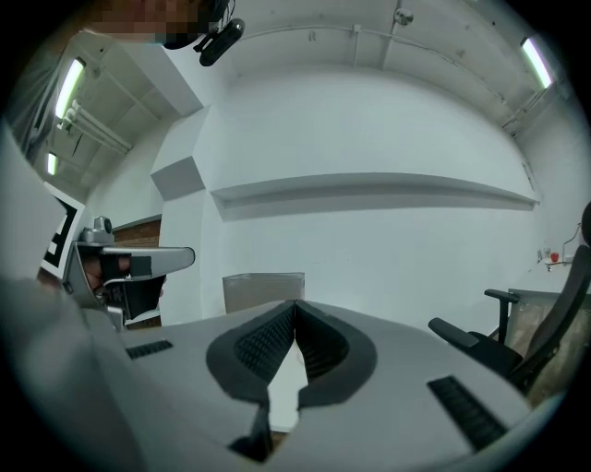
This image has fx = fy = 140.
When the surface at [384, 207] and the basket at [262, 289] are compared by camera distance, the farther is the surface at [384, 207].
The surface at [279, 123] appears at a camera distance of 765 mm.
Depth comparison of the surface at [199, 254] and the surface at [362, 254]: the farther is the surface at [362, 254].
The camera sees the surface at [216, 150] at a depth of 772 mm.
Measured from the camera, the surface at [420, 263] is 674 mm away.
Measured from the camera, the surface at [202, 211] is 678 mm away.
